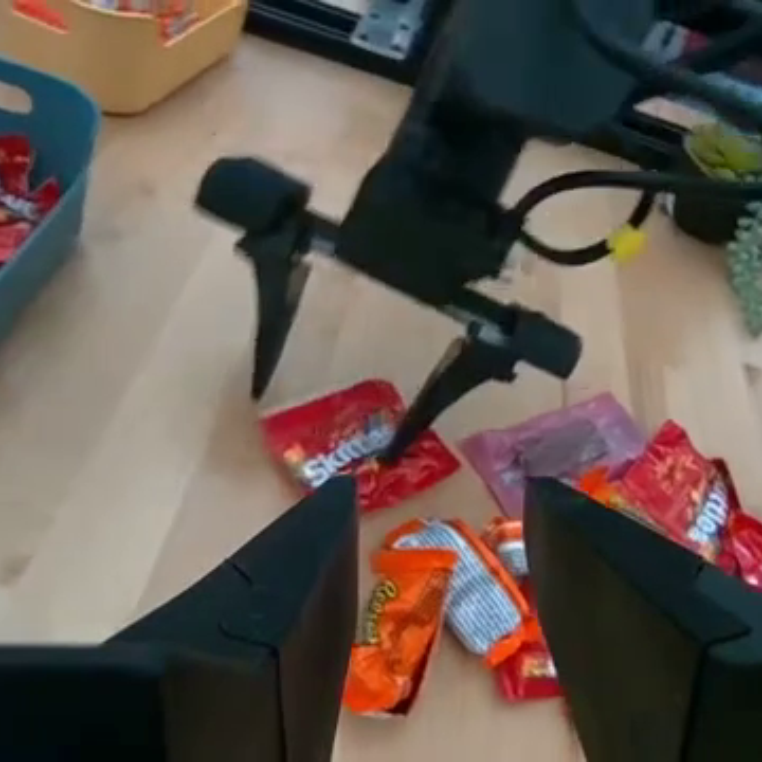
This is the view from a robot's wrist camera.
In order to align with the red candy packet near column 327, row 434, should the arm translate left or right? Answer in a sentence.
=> It's left for the red candy packet near column 327, row 434.
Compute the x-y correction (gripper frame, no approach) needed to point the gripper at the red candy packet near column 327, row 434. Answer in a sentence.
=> You'd move 1.7 inches left and 3.3 inches down.
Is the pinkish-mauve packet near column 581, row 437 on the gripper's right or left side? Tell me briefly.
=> Right, judging by the image.
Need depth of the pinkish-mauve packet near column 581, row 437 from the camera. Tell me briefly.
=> 15.6 inches from the camera.
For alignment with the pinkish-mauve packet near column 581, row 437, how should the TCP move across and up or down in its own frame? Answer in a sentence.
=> Shift 3.9 inches right and 4.2 inches down.
